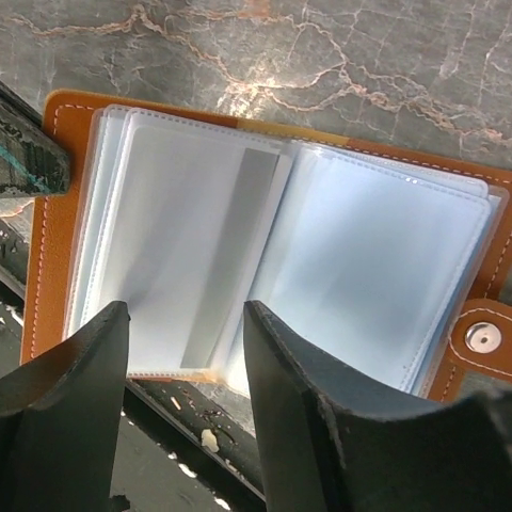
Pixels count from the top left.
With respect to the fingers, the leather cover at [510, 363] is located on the right.
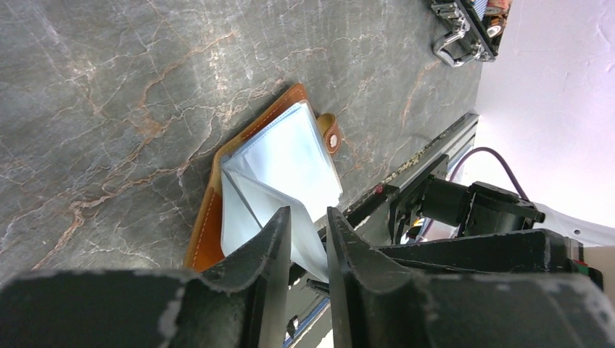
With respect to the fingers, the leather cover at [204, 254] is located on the left.
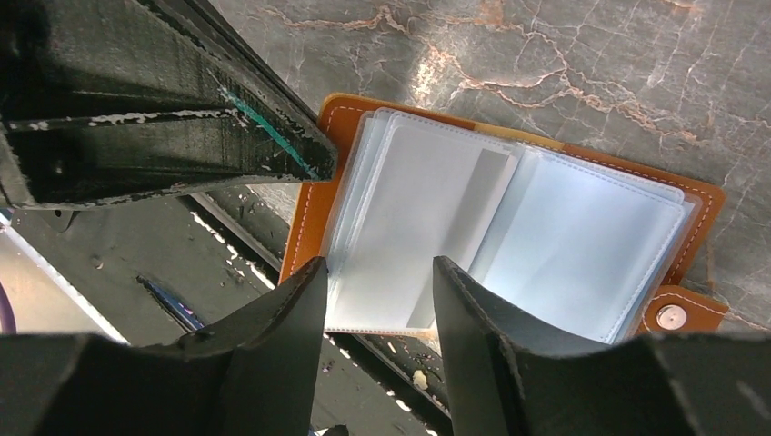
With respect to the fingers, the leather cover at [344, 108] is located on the left.
